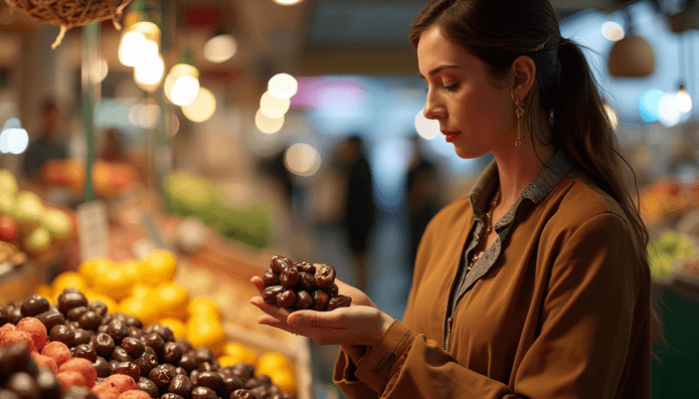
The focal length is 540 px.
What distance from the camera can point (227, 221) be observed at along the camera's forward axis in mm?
5221

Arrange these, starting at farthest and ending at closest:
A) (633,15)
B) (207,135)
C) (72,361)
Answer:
1. (207,135)
2. (633,15)
3. (72,361)

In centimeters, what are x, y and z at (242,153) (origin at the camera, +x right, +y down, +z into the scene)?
(-295, -128, 1484)

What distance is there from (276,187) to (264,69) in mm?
2935

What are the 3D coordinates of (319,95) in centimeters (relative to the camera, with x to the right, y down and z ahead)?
(-102, -348, 1812)

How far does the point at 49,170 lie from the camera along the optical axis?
159 inches

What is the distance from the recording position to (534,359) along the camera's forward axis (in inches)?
46.6

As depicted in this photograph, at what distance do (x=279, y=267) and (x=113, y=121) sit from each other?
15703mm

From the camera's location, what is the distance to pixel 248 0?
7.07 metres

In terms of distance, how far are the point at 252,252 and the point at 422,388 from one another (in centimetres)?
350

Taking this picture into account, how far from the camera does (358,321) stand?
49.1 inches

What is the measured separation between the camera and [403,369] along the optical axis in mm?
1231

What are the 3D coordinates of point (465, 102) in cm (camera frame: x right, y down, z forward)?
(29, -24, 136)

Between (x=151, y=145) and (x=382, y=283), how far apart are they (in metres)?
3.84

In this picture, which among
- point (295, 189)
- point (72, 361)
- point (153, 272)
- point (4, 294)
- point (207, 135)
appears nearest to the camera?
point (72, 361)

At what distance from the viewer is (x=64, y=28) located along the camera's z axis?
1.57 m

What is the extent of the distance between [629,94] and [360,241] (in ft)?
33.6

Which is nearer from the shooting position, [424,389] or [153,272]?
[424,389]

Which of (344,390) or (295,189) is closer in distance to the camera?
(344,390)

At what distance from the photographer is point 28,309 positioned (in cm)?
147

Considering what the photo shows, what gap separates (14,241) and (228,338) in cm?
100

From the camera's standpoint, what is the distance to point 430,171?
6661 millimetres
